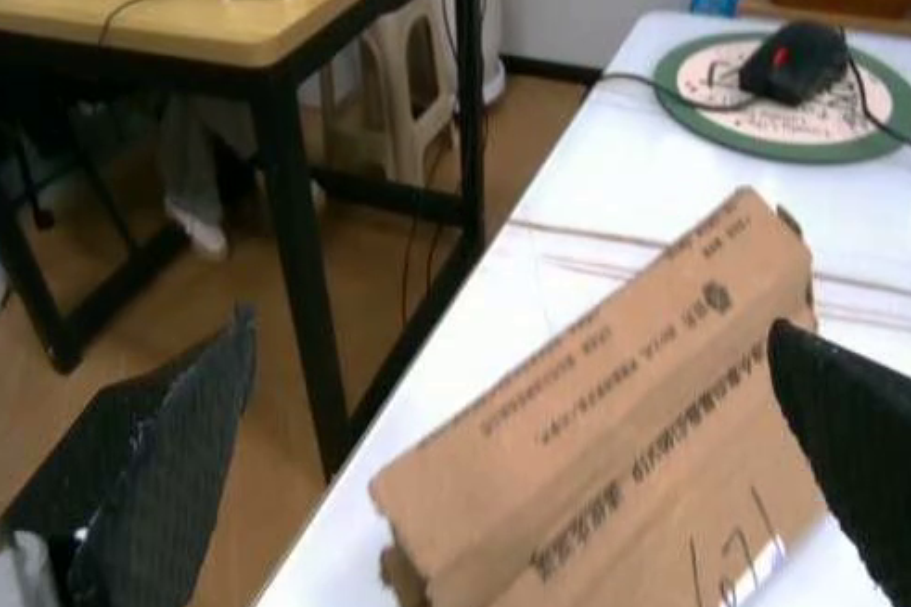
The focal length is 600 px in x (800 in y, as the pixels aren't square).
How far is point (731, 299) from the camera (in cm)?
25.6
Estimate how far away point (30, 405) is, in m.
1.509
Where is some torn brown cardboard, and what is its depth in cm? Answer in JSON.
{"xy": [477, 494], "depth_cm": 20.2}
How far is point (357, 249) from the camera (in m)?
1.859
